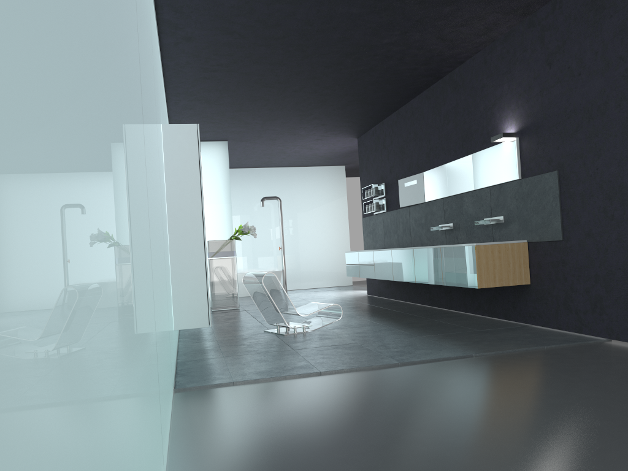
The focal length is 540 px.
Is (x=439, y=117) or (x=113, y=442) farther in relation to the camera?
(x=439, y=117)

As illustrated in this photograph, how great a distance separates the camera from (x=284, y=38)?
22.3 feet

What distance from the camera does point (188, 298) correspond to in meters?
5.85

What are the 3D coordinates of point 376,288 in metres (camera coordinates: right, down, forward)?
(1.44, 0.94, 12.44)

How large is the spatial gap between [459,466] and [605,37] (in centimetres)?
474

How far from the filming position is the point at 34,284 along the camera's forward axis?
600mm

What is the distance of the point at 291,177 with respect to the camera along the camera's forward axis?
54.7ft

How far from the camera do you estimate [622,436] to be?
9.73ft

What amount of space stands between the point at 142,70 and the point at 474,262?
4920 mm

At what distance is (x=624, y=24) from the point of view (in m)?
5.21

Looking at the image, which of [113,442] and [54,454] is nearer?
[54,454]

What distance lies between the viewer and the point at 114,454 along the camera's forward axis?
3.66 ft

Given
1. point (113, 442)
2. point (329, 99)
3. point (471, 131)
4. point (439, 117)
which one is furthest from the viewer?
point (329, 99)

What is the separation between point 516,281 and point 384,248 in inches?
199

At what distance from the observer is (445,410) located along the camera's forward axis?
364 cm

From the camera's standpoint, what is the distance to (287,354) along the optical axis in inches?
235

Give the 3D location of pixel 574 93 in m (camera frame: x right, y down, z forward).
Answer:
(2.83, -1.67, 5.91)

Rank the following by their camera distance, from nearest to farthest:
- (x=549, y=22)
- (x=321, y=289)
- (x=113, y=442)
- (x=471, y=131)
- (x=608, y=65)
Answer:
1. (x=113, y=442)
2. (x=608, y=65)
3. (x=549, y=22)
4. (x=471, y=131)
5. (x=321, y=289)

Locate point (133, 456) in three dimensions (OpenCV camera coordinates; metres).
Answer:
(-0.48, 0.55, 1.44)

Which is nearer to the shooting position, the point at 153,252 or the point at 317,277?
the point at 153,252

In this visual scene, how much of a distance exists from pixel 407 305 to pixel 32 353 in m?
9.95

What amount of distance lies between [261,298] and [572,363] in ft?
13.4

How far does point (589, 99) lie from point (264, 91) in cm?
498
